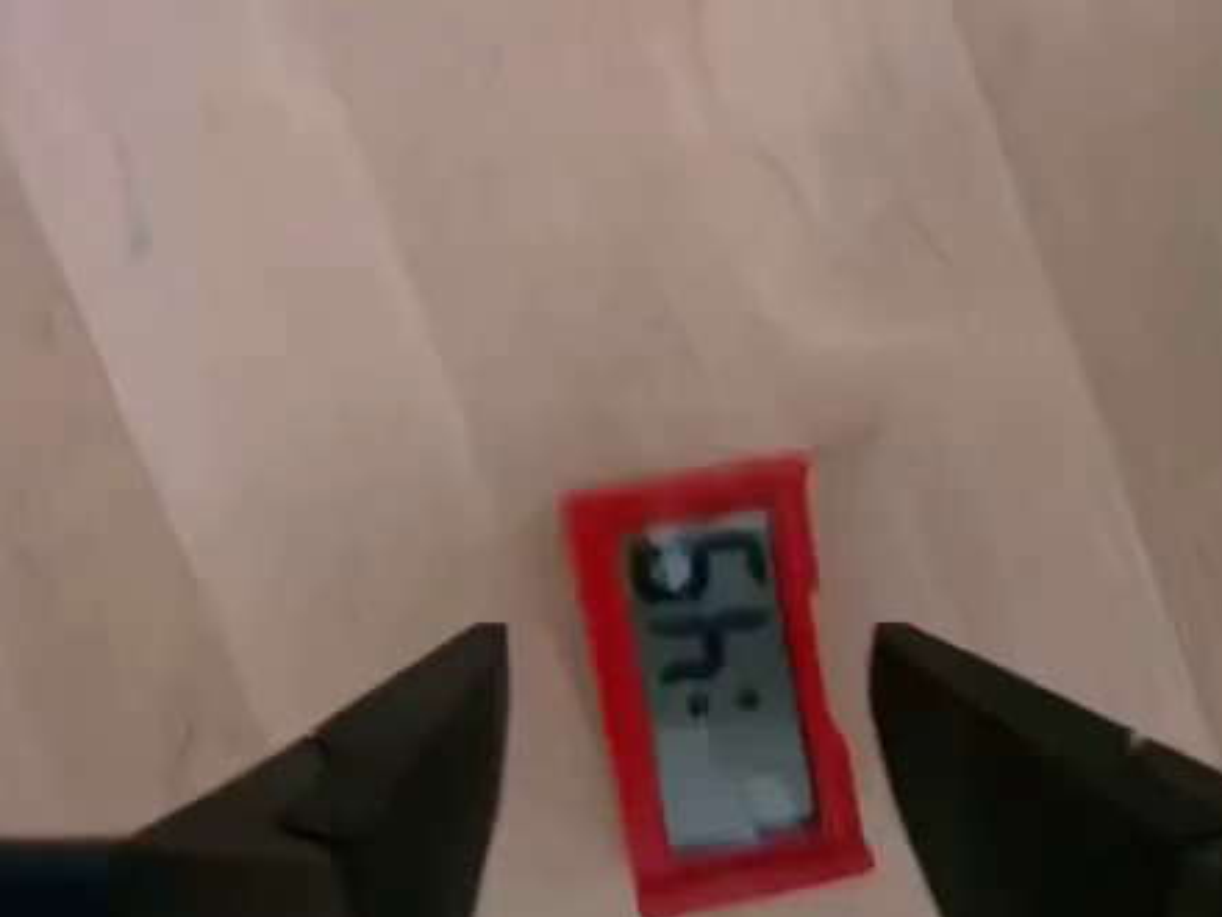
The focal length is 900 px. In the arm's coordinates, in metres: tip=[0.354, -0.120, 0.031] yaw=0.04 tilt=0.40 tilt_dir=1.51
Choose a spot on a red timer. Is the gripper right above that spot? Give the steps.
Red timer: pixel (715, 682)
Going straight down, the gripper lands at: (667, 634)
Error right in the picture: about 0.008 m
Error up in the picture: about -0.007 m
Picture right, in the arm's axes = (cos(yaw), sin(yaw)) = (cos(0.04), sin(0.04)) = (0.999, 0.040)
Picture up, in the arm's axes = (-sin(yaw), cos(yaw)) = (-0.040, 0.999)
Move = error right * picture right + error up * picture up = 0.008 * (0.999, 0.040) + (-0.007) * (-0.040, 0.999) = (0.008, -0.007) m
Goal = tip + move = (0.354, -0.120) + (0.008, -0.007) = (0.362, -0.127) m
Distance to move = sqrt(0.008^2 + (-0.007)^2) = 0.011 m
Lined up (within 0.02 m)? 0.011 < 0.02, so yes
